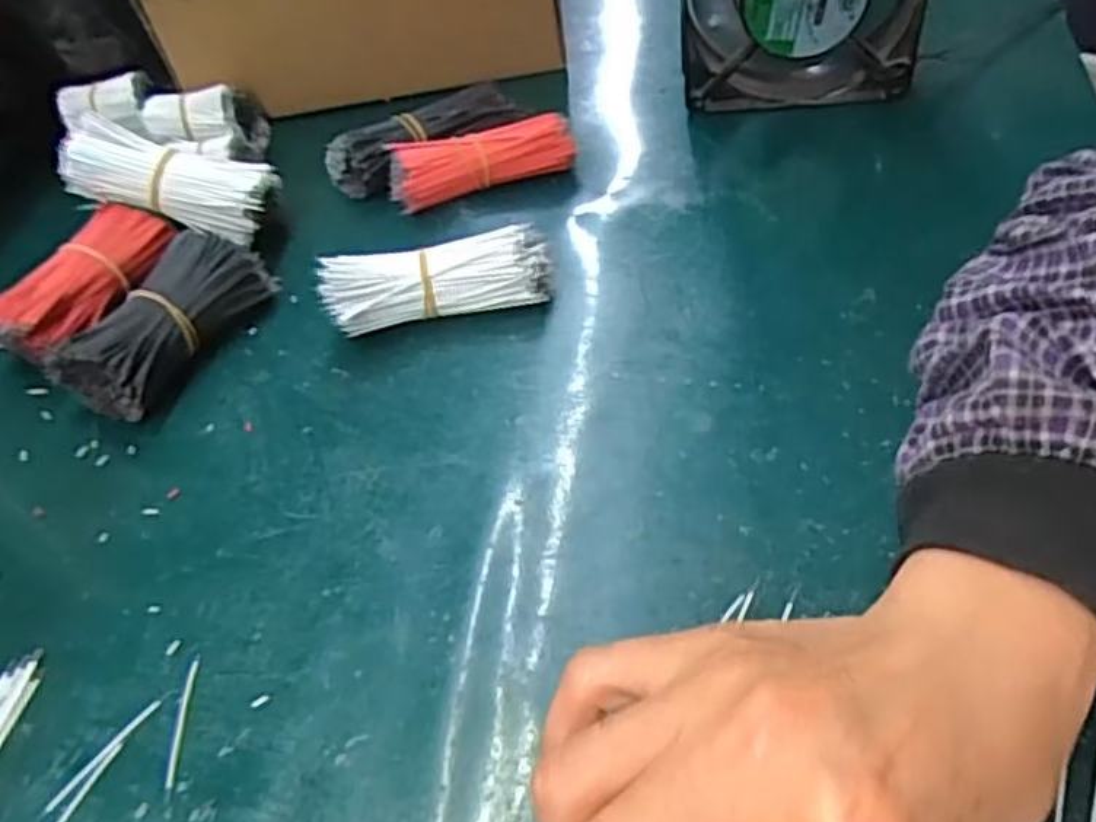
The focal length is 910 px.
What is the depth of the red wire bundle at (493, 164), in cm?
45.9
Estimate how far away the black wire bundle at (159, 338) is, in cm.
39.1
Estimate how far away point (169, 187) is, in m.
0.420
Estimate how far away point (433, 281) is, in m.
0.388
